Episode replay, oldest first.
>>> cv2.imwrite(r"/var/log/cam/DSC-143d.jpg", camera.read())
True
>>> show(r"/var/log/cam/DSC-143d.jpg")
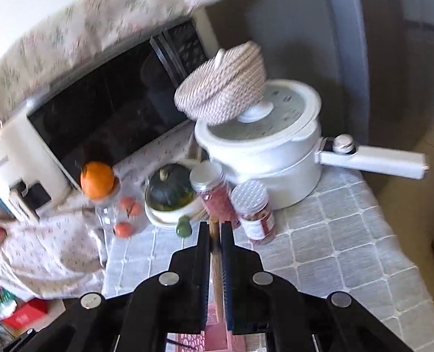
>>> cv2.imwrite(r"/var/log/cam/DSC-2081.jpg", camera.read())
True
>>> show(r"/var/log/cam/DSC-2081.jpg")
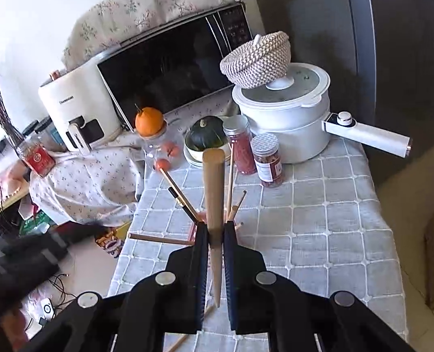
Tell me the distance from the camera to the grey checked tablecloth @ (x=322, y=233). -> About 18.0 in from the camera.
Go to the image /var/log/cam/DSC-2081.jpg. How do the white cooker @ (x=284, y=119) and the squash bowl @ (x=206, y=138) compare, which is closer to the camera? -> That's the white cooker.
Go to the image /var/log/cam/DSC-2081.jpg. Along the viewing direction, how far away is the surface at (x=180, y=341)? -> Looks like 15.1 in.
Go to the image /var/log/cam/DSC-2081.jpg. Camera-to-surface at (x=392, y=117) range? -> Depth: 23.2 in.
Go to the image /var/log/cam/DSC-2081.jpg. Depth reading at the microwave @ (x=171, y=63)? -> 26.0 in, roughly.
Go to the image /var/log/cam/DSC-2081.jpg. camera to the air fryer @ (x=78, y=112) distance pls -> Somewhere near 27.9 in.
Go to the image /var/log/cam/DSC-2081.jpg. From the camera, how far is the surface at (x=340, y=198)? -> About 19.4 in.
